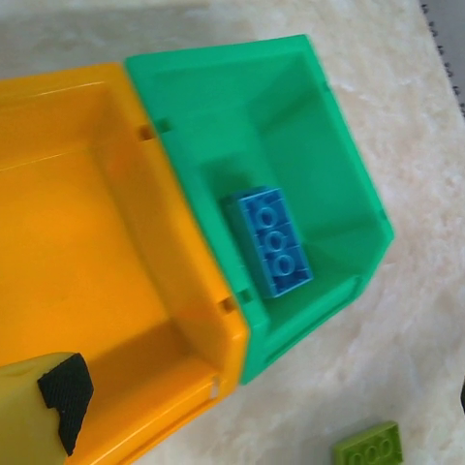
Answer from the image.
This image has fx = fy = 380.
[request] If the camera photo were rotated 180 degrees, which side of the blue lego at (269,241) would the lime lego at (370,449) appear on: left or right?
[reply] left
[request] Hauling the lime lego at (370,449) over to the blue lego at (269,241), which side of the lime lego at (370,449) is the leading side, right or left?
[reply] left
